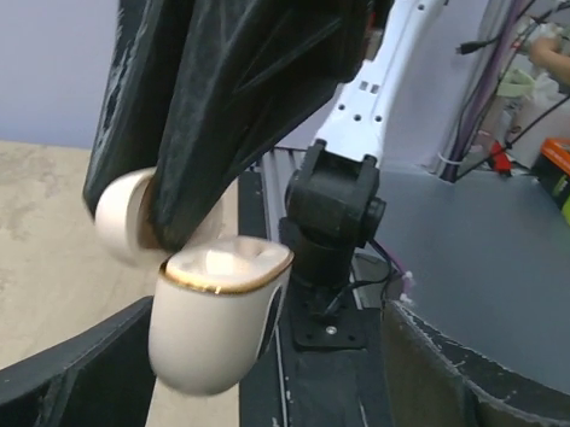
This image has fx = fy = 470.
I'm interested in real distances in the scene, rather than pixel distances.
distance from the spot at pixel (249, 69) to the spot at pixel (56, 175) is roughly 55.5 cm
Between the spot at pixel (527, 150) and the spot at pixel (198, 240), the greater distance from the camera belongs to the spot at pixel (527, 150).
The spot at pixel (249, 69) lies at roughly 11.5 cm from the camera.
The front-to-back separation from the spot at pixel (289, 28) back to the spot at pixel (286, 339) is 30.8 cm.
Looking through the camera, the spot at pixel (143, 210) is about 10.4 cm away.
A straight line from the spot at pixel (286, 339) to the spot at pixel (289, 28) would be 35.0 cm long.
